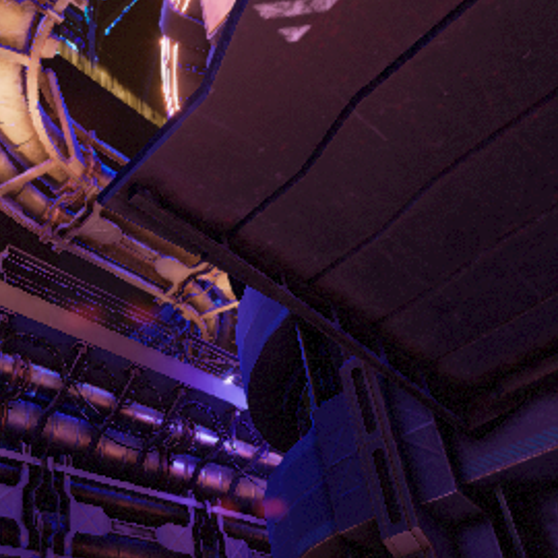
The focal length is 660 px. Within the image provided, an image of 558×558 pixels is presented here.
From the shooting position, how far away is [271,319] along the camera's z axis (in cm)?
921

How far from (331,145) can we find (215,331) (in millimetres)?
20607

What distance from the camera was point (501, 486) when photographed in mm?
6232

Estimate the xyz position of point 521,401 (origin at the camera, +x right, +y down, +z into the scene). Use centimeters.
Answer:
(219, 118, 630)

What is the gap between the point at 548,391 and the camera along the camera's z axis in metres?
6.24

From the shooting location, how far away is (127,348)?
604 inches

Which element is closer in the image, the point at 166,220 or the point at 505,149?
the point at 166,220

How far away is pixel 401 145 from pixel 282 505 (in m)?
5.25

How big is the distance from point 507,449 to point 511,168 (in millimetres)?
2794

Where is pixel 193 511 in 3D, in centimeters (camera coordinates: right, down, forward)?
(-227, 618, 1661)

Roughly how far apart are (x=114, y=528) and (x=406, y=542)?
10275mm

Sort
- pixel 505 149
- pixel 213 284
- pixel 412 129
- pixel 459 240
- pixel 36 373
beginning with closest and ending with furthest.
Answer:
pixel 412 129 → pixel 505 149 → pixel 459 240 → pixel 36 373 → pixel 213 284

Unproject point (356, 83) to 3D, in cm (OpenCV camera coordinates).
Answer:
(38, -98, 393)

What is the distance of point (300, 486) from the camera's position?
7666mm

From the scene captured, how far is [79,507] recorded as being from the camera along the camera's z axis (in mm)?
13843

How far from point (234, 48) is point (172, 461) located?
15288mm

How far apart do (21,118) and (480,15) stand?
49.6ft

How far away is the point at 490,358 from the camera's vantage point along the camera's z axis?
6178 millimetres

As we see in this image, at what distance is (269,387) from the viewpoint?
993cm

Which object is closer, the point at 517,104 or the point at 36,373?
the point at 517,104

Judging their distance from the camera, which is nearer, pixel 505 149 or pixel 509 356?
pixel 505 149

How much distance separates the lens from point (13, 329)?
13716mm

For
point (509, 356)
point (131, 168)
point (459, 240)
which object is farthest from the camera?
point (509, 356)
